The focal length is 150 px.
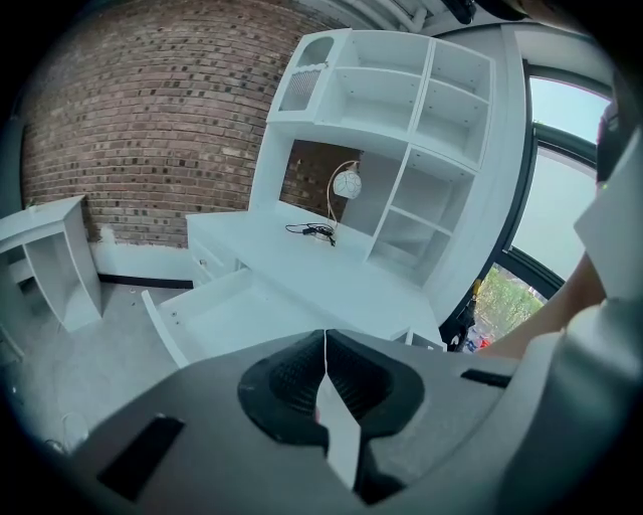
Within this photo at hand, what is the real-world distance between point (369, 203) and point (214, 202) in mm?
1257

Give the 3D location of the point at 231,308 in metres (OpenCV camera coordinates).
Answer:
(-0.258, 0.145, 0.377)

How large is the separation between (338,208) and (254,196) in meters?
0.81

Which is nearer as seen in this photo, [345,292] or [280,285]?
[280,285]

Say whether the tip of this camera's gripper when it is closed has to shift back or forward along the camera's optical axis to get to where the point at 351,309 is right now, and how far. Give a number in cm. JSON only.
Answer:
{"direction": "forward", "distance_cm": 23.4}

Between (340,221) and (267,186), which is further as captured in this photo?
(340,221)

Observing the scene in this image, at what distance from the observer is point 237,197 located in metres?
0.96

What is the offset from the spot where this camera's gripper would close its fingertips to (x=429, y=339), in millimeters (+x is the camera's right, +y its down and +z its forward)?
(130, 54, 50)

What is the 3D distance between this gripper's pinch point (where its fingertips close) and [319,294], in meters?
0.26

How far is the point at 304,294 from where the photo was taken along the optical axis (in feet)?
1.13

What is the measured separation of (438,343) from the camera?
157mm

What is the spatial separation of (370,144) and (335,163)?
63.3 cm

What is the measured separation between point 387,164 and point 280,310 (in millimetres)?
1377

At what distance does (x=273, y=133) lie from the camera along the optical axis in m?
0.68

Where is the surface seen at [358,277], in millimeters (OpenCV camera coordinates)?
(117, 69, 503)

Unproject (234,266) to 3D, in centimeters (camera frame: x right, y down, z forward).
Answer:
(-27.0, 2.8, 42.3)

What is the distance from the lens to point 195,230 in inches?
19.96

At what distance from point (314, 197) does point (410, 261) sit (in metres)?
0.89

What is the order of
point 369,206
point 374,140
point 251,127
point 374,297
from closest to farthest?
point 374,297, point 374,140, point 251,127, point 369,206

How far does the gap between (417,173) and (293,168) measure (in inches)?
32.91

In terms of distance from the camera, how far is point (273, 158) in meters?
0.79

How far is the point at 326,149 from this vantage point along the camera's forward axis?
3.497 feet

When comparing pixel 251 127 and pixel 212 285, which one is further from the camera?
pixel 251 127

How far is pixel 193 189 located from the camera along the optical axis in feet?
2.60

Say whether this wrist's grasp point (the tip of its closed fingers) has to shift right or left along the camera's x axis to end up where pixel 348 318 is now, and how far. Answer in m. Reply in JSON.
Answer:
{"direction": "right", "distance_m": 0.045}

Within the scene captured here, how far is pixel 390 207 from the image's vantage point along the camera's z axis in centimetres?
53.4

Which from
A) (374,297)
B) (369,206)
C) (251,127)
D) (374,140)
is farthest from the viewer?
(369,206)
